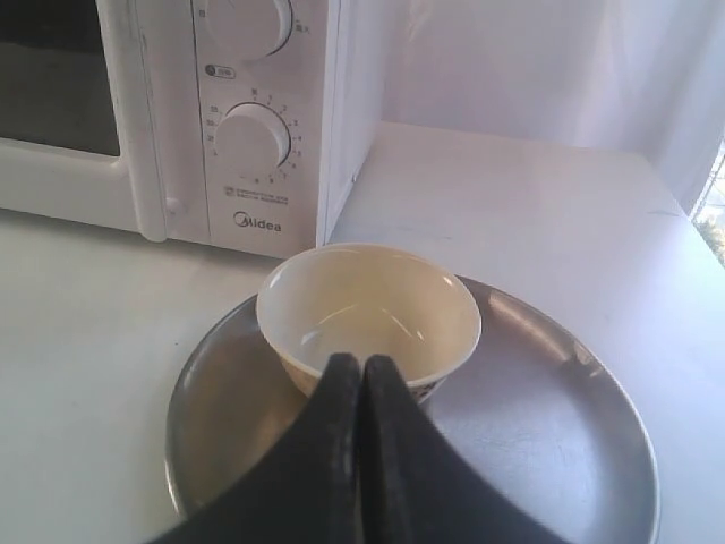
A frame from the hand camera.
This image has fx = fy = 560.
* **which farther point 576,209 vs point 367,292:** point 576,209
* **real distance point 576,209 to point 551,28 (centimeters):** 30.0
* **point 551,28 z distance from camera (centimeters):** 75.5
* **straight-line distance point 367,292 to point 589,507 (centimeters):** 18.0
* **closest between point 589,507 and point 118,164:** point 589,507
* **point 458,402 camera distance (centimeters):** 34.5
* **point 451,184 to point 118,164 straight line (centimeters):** 35.0
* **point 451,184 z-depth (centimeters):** 62.1
